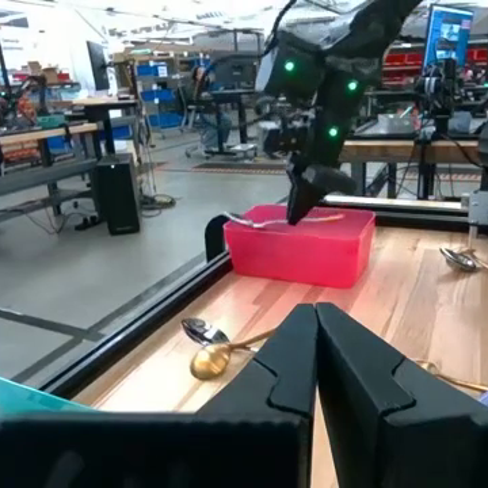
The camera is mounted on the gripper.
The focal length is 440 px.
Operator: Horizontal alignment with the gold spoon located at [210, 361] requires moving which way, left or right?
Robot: left
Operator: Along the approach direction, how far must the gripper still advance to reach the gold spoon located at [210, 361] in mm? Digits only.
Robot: 246
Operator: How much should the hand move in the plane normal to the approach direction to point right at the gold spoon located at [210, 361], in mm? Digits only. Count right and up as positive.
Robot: -73, -179
